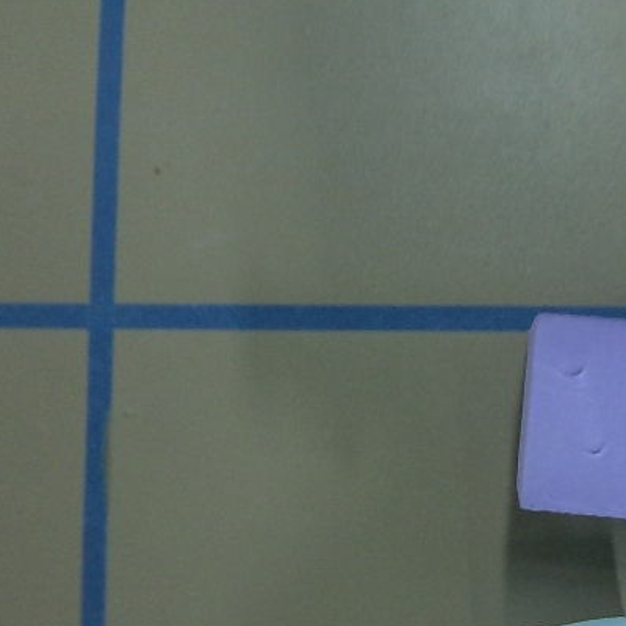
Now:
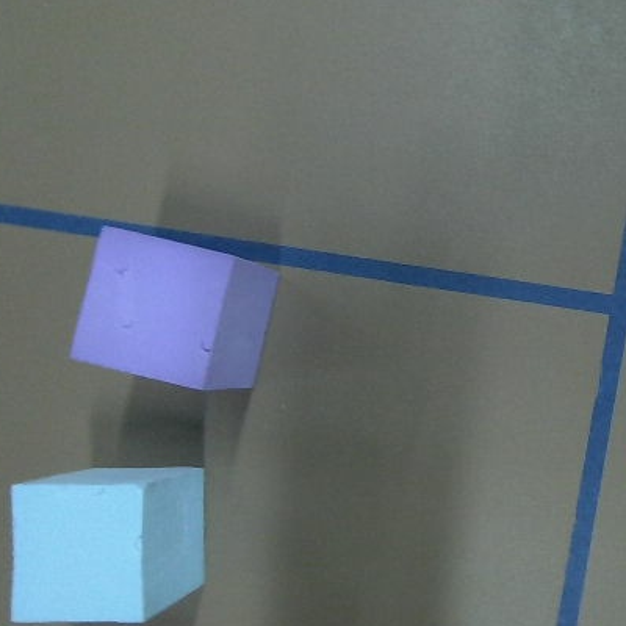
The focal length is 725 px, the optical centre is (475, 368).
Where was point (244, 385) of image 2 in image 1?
out of view
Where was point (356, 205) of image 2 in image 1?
out of view
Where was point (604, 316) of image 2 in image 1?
out of view
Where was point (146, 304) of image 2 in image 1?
[617, 415]
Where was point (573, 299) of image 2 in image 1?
out of view
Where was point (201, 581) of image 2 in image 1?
out of view
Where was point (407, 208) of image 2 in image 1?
out of view
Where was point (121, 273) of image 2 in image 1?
[573, 376]
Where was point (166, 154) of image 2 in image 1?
[504, 207]
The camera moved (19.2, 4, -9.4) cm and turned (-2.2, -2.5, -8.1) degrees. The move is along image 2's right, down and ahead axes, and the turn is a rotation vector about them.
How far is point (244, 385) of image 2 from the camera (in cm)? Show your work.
In image 1: out of view, so can't triangulate
Depth by eye ≈ 36.0 cm
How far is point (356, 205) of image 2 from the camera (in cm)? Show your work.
In image 1: out of view, so can't triangulate
Depth by eye ≈ 36.9 cm
